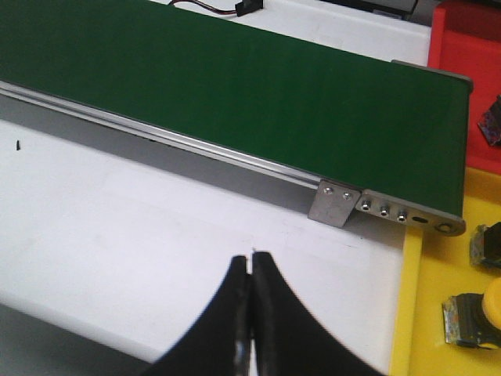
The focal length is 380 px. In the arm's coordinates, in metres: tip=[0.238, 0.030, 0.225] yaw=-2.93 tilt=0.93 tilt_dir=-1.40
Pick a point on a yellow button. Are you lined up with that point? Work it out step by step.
Yellow button: at (491, 301)
Where the gripper would land if lowered vertically: (244, 373)
Error right in the image: about 0.161 m
Error up in the image: about 0.033 m
Image right, in the arm's axes = (cos(yaw), sin(yaw)) = (cos(-2.93), sin(-2.93)) = (-0.978, -0.210)
Image up, in the arm's axes = (-sin(yaw), cos(yaw)) = (0.210, -0.978)
Move = error right * image right + error up * image up = 0.161 * (-0.978, -0.210) + 0.033 * (0.210, -0.978) = (-0.151, -0.066) m
New position = tip + move = (0.238, 0.030) + (-0.151, -0.066) = (0.087, -0.036) m
Distance to move = sqrt((-0.151)^2 + (-0.066)^2) = 0.165 m
Lined up (within 0.02 m)? 0.165 >= 0.02, so no
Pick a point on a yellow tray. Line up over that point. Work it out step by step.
Yellow tray: at (437, 270)
Where the gripper would land if lowered vertically: (244, 373)
Error right in the image: about 0.170 m
Error up in the image: about 0.081 m
Image right, in the arm's axes = (cos(yaw), sin(yaw)) = (cos(-2.93), sin(-2.93)) = (-0.978, -0.210)
Image up, in the arm's axes = (-sin(yaw), cos(yaw)) = (0.210, -0.978)
Move = error right * image right + error up * image up = 0.170 * (-0.978, -0.210) + 0.081 * (0.210, -0.978) = (-0.149, -0.115) m
New position = tip + move = (0.238, 0.030) + (-0.149, -0.115) = (0.089, -0.085) m
Distance to move = sqrt((-0.149)^2 + (-0.115)^2) = 0.188 m
Already lined up (within 0.02 m)? 0.188 >= 0.02, so no
